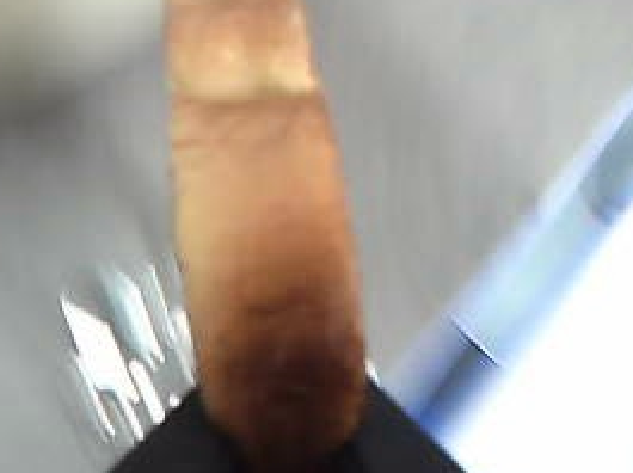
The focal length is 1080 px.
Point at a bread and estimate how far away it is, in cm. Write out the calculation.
Pixel: (263, 235)
Edges: (176, 180), (339, 154)
Span in pixels = √((339 - 176)² + (180 - 154)²) = 165 px
Physical span ≈ 1.6 cm
Depth = focal length · physical span / span in pixels = 1080 · 1.6 / 165 = 10.5 cm
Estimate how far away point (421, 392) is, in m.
0.44
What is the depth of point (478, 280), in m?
0.46
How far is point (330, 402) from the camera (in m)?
0.10
